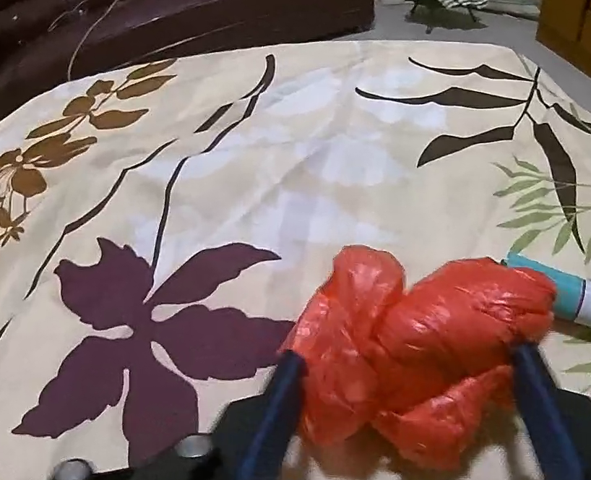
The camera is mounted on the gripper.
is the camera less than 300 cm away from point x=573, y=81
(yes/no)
yes
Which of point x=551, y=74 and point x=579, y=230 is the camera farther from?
point x=551, y=74
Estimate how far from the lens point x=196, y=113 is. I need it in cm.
29.9
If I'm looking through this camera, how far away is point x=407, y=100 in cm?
28.2
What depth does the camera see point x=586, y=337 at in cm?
13.2
